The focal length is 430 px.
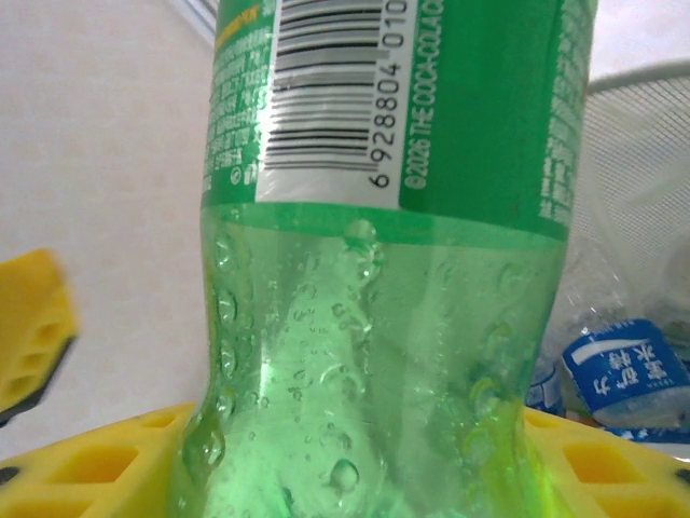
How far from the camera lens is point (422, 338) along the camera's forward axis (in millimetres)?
64

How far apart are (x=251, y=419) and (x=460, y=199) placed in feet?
0.151

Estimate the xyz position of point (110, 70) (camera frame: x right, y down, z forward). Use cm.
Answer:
(-31.2, -25.5, 55.9)

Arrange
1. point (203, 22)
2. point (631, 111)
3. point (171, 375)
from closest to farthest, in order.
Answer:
point (631, 111)
point (203, 22)
point (171, 375)

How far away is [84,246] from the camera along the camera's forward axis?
563 mm

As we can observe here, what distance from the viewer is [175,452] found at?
7.1 cm

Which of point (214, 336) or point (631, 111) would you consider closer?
point (214, 336)

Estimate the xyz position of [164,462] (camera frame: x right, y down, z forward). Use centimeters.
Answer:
(-2.9, 3.2, 6.7)

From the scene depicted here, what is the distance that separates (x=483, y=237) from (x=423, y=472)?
0.036 metres

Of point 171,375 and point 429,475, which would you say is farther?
point 171,375

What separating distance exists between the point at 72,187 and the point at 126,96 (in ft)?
0.475

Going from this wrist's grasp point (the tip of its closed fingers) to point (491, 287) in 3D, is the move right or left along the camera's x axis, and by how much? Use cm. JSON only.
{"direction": "right", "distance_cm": 2.2}

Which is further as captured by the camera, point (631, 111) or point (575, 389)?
point (575, 389)

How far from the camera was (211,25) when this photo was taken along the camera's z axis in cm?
62.9

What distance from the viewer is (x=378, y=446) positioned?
0.063 m

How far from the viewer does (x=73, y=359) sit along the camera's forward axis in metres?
0.569

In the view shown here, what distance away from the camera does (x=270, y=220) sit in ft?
0.216

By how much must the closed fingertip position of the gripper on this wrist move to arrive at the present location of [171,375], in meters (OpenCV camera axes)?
(-0.277, 0.144, 0.583)

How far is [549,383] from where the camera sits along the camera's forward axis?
0.958 feet

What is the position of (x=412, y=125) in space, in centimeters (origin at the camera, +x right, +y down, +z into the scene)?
(1.0, -2.0, 6.1)

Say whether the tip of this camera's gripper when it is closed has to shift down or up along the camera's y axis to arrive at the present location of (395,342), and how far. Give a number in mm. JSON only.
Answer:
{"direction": "up", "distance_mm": 24}

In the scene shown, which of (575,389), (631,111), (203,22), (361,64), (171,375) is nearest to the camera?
(361,64)

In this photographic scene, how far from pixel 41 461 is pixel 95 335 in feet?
1.982

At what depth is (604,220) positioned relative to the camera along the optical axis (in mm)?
314

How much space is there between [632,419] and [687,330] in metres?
0.079

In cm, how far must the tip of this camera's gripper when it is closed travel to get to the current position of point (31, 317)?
13.5
